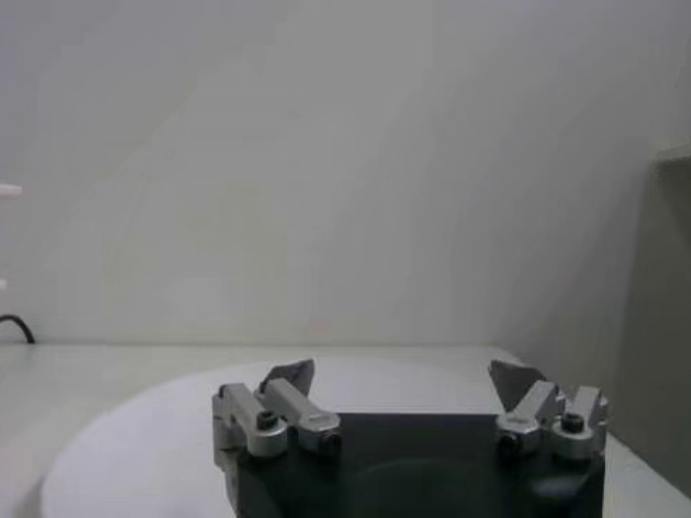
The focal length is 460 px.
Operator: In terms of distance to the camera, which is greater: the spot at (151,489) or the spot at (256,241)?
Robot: the spot at (256,241)
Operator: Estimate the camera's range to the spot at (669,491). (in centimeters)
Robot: around 29.5 cm
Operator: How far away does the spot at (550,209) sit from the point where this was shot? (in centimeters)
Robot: around 63.6 cm
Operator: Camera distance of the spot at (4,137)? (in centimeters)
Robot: around 61.5 cm
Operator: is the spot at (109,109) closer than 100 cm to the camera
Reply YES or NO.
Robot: YES
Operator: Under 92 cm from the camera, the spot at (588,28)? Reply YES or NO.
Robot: YES
